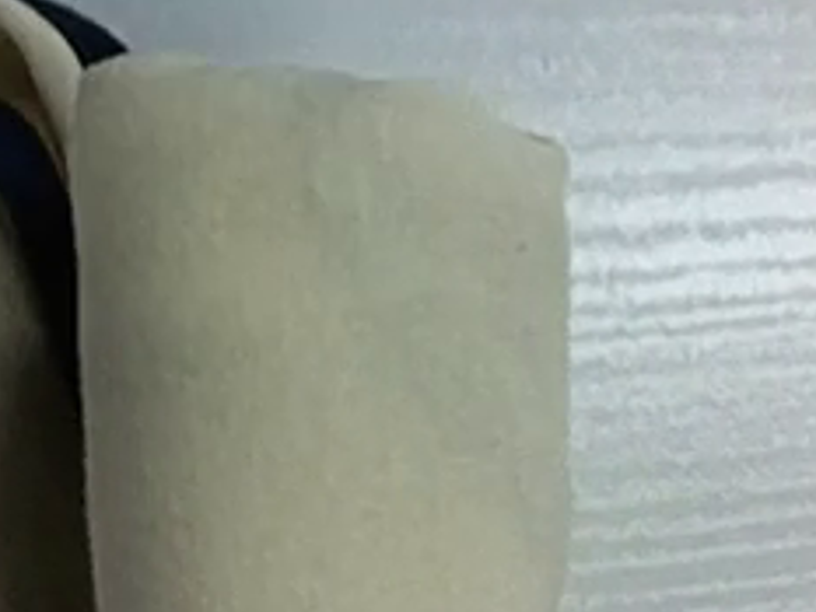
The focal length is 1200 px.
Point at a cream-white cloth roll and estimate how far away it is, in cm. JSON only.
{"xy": [323, 264], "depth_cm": 7.4}
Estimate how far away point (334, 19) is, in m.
0.125
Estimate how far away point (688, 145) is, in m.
0.125
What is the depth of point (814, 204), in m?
0.125
